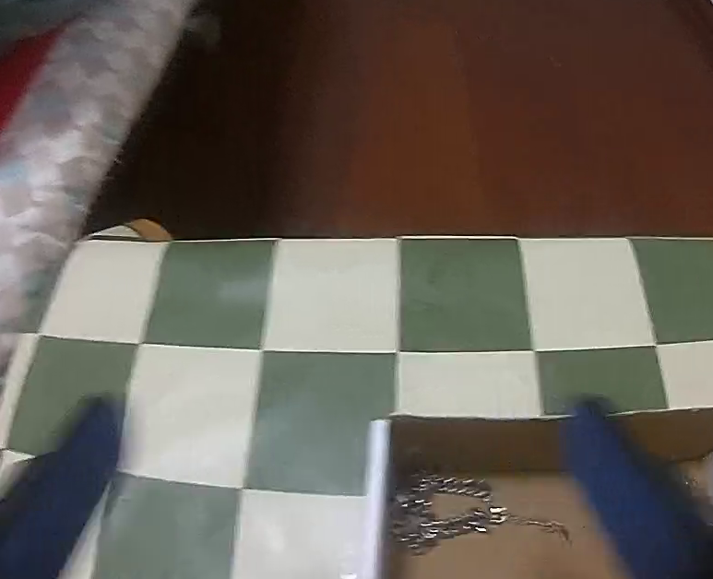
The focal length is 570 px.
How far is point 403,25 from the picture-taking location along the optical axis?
1287mm

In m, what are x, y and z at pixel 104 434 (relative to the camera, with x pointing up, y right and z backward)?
(-0.030, -0.050, -0.103)

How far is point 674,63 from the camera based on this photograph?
1.174 meters

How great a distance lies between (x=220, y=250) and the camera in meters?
0.358

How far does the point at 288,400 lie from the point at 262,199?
742 mm

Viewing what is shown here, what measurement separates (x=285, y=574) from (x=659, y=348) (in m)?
0.238

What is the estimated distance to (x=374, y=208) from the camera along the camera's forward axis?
968 millimetres

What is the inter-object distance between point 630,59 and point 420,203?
2.377ft

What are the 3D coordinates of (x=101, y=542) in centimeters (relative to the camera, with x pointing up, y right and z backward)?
(-13.7, -13.2, -25.6)

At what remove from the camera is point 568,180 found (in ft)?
3.213

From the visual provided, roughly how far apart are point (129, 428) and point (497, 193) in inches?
32.10

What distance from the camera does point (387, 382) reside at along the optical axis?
0.992ft

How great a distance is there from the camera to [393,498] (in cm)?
25.7

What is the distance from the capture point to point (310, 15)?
1342mm

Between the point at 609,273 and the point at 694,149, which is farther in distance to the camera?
the point at 694,149

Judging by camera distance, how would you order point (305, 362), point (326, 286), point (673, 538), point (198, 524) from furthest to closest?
point (326, 286) → point (305, 362) → point (198, 524) → point (673, 538)

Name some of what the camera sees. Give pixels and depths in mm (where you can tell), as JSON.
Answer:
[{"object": "green-and-white checked table", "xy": [338, 294], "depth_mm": 334}, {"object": "thick silver chain", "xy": [455, 524]}]

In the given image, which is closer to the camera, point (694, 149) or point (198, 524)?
point (198, 524)
